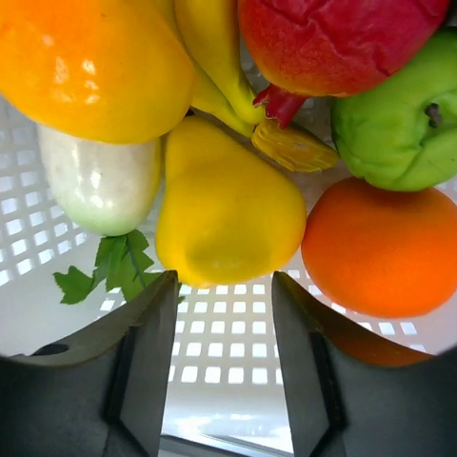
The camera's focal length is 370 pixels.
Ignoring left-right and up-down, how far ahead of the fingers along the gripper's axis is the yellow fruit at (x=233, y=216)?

About 2.9cm

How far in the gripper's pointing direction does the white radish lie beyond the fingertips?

About 4.7cm

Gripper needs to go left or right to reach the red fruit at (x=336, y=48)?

Right

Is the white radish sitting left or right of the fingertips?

Left

